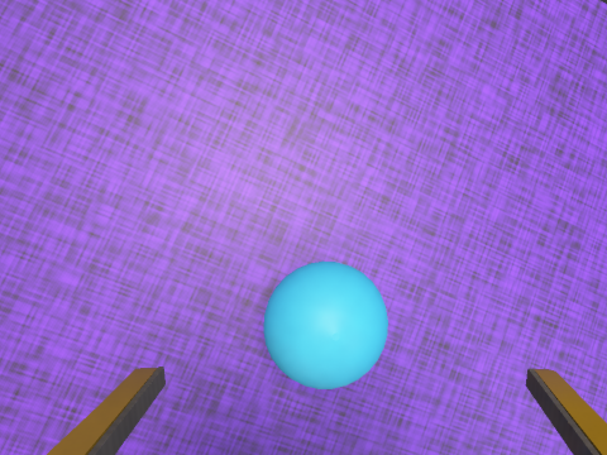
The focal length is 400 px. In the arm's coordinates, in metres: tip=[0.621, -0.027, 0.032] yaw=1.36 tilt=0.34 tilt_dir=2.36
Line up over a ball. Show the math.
Ball: at (325, 325)
Where the gripper would land: (318, 324)
Offset right in the picture ≈ 0.003 m
Offset up in the picture ≈ 0.000 m
Picture right, in the arm's axes = (cos(yaw), sin(yaw)) = (cos(1.36), sin(1.36)) = (0.209, 0.978)
Picture up, in the arm's axes = (-sin(yaw), cos(yaw)) = (-0.978, 0.209)
Move = offset right · picture right + offset up · picture up = 0.003 · (0.209, 0.978) + 0.000 · (-0.978, 0.209) = (0.001, 0.003) m
Goal = tip + move = (0.621, -0.027) + (0.001, 0.003) = (0.622, -0.024) m
Distance to move = √(0.001² + 0.003²) = 0.003 m
Already lined up (within 0.02 m)? 0.003 < 0.02, so yes
